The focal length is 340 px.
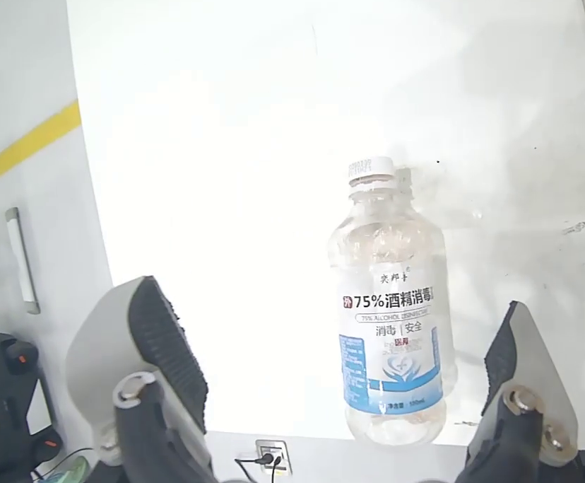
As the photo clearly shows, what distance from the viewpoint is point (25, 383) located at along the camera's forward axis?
4.798ft

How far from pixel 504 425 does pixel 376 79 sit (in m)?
0.236

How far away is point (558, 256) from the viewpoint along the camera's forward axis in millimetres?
190

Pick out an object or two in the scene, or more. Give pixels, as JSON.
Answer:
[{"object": "clear bottle", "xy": [391, 308]}]

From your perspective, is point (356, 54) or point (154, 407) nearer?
point (154, 407)

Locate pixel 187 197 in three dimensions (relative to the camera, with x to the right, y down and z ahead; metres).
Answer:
(-0.096, -0.039, 0.333)

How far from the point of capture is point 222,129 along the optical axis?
312 mm

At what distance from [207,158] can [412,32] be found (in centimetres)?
19.0

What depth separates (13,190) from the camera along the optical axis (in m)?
1.588

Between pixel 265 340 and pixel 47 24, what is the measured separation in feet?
5.655

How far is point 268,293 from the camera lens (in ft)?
0.960

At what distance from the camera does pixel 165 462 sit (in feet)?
0.226

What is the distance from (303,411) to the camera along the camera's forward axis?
0.278 m

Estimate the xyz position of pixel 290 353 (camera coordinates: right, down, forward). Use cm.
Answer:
(-0.2, 9.5, 28.3)

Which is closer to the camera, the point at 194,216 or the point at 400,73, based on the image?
the point at 400,73

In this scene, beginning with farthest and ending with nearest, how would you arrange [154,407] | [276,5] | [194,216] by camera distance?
1. [194,216]
2. [276,5]
3. [154,407]

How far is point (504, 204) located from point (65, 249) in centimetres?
160.6

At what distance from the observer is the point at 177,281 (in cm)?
34.2
